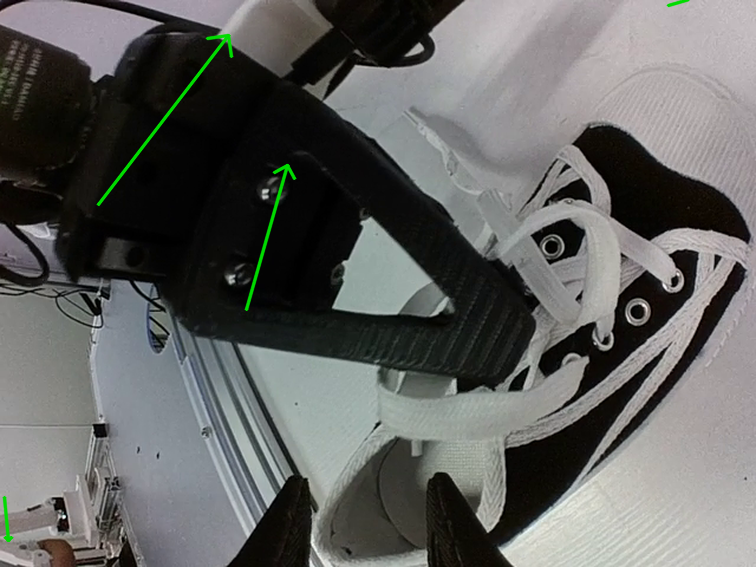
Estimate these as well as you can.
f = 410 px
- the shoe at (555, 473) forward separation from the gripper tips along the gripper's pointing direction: 1.2cm
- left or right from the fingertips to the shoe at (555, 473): Right
